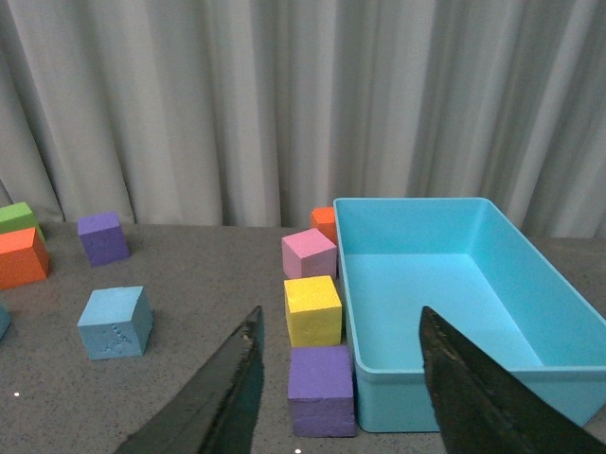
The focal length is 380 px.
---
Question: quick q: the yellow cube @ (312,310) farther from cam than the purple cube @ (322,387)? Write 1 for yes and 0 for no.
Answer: 1

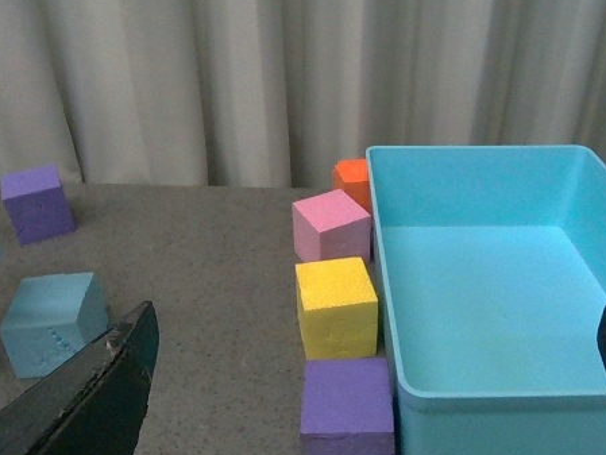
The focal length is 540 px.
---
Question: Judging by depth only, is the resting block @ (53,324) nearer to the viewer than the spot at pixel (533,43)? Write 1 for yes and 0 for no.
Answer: 1

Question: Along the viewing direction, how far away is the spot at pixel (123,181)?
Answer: 734mm

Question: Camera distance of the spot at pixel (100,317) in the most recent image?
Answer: 480mm

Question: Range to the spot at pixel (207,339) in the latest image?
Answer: 484mm

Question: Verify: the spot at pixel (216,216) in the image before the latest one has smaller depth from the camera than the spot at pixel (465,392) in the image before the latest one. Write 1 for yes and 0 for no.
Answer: 0

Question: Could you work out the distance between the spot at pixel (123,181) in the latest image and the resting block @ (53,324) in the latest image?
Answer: 345mm

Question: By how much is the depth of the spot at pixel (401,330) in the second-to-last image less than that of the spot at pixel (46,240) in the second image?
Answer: 145mm

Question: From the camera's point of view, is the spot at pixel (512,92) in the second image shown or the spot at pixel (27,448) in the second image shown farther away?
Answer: The spot at pixel (512,92) in the second image shown

